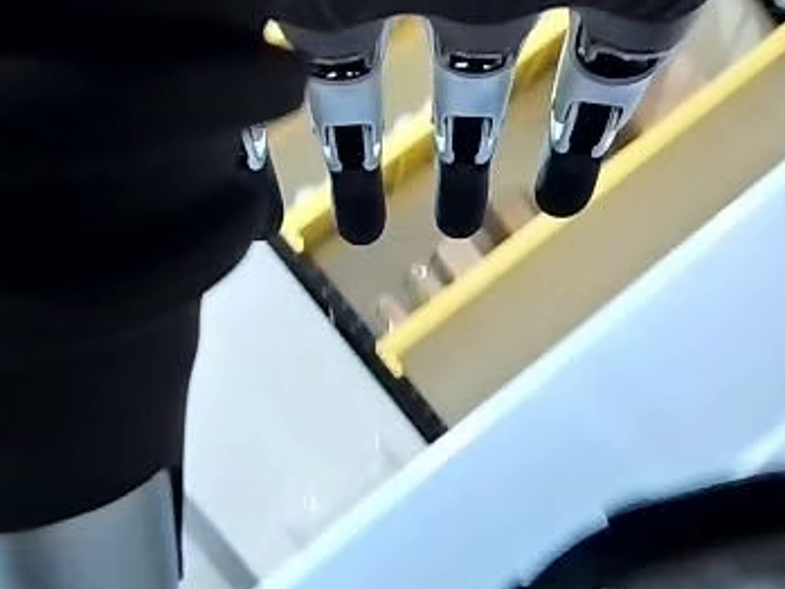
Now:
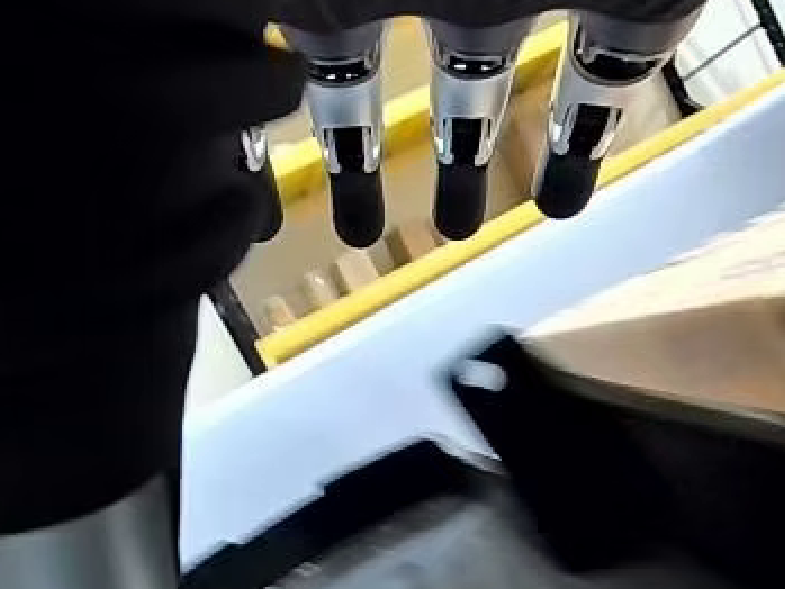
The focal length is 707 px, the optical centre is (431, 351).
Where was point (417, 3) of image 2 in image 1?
on the gripper
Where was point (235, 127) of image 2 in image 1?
on the gripper
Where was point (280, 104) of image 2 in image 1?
on the gripper
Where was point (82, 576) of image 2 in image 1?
on the gripper
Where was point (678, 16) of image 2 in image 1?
on the gripper
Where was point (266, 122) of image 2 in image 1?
on the gripper
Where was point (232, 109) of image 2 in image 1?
on the gripper
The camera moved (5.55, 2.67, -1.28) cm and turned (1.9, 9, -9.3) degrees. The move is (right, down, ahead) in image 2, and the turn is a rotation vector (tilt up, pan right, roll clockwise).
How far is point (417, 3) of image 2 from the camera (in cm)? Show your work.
In image 1: it moves with the camera, so can't triangulate
Depth by eye ≈ 9.1 cm
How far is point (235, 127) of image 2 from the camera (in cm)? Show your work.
In image 1: it moves with the camera, so can't triangulate
Depth by eye ≈ 5.9 cm
